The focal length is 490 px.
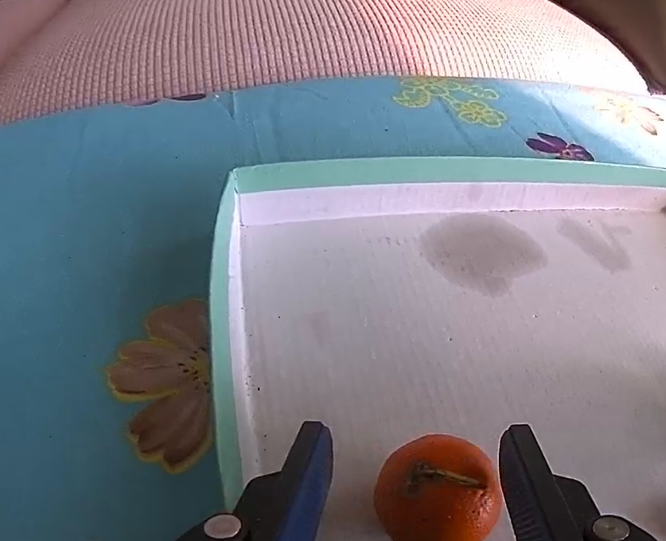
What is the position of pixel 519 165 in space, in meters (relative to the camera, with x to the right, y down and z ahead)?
(0.091, -0.053, 0.225)

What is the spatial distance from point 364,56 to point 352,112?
118 mm

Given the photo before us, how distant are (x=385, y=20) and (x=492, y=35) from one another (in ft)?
0.36

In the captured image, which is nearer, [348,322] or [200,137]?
[348,322]

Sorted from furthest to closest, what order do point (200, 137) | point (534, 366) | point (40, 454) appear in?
1. point (200, 137)
2. point (534, 366)
3. point (40, 454)

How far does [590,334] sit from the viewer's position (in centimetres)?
18.9

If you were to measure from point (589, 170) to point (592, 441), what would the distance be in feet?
0.48

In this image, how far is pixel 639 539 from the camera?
0.06 m

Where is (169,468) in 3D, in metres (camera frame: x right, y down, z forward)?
(-0.057, 0.065, 0.149)

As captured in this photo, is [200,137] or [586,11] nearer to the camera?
[200,137]

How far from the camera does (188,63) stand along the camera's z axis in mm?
355

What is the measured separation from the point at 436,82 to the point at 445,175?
14.9 cm

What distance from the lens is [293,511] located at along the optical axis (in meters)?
0.08

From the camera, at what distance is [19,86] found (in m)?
0.35

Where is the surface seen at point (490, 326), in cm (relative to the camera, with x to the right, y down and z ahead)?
(6.4, 2.3, 19.0)

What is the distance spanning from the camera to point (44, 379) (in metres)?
0.17

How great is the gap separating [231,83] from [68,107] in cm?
13.3

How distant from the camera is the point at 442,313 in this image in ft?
0.64

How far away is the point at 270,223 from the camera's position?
0.728ft

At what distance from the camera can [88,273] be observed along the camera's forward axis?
20.3 centimetres

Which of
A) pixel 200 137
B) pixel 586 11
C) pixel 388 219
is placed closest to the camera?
pixel 388 219

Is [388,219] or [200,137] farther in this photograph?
[200,137]

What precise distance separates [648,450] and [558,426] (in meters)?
0.04
